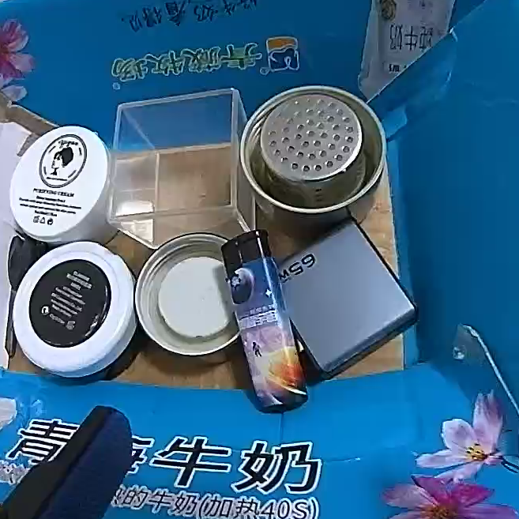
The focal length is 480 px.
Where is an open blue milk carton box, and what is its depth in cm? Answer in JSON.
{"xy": [509, 223], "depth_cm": 19.0}
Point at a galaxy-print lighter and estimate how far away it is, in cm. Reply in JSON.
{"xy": [268, 321], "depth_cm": 21.4}
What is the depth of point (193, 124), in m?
0.244
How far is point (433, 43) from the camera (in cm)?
22.5
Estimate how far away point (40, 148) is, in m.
0.242
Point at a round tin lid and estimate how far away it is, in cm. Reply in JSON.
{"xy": [189, 295], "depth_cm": 23.9}
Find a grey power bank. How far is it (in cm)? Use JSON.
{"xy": [351, 302], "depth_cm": 22.2}
